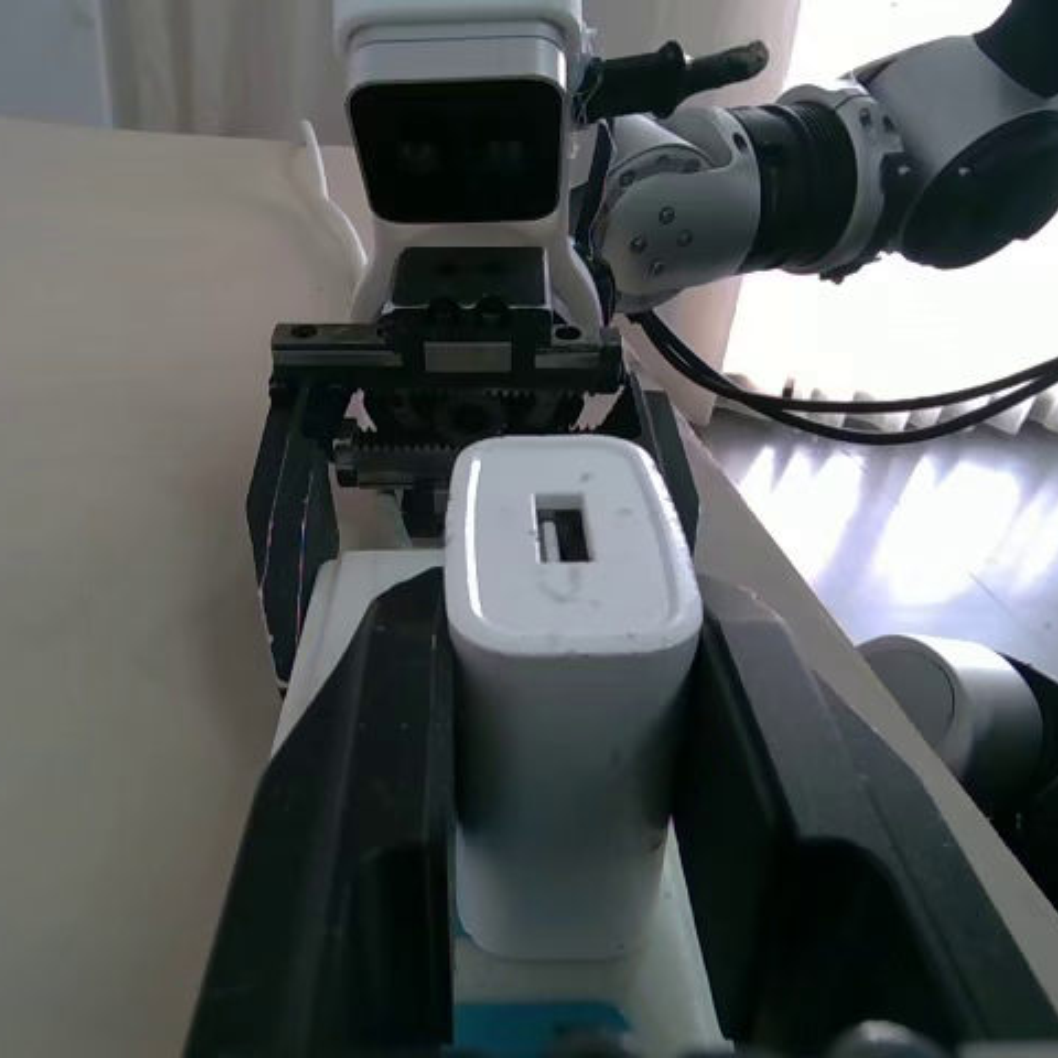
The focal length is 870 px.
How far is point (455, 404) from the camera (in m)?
0.190
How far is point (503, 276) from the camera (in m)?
0.190
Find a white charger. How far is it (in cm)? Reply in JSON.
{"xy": [569, 662], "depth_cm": 7.2}
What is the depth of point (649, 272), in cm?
28.8
